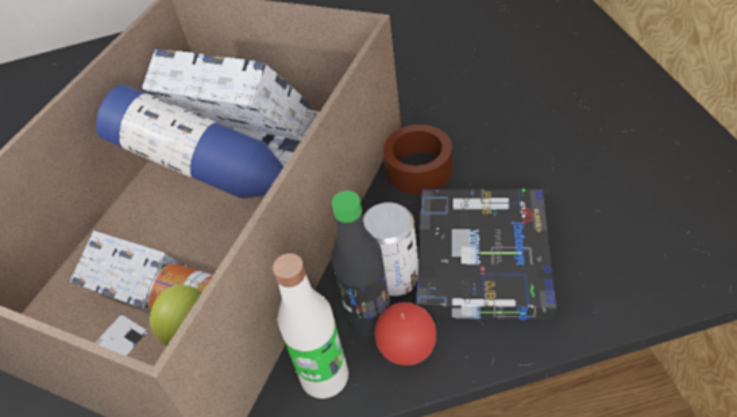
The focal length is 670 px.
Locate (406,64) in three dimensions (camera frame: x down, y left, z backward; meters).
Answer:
(-0.268, -0.071, -1.239)

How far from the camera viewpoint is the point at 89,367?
2.279 feet

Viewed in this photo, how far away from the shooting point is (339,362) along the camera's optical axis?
79.8 centimetres

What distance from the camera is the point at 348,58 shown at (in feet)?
3.43

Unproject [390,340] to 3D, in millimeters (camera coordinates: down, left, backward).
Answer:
(155, -26, -804)

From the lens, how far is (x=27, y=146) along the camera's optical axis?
894 mm

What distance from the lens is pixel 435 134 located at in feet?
3.41

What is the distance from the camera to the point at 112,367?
0.66 metres

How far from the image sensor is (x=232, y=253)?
707 mm

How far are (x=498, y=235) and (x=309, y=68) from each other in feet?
1.38

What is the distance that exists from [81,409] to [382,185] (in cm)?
52.2

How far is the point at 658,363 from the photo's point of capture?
1.50 m

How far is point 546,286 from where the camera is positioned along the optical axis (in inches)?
33.99

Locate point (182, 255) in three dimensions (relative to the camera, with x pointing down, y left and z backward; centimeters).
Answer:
(7.0, 27.7, -99.5)
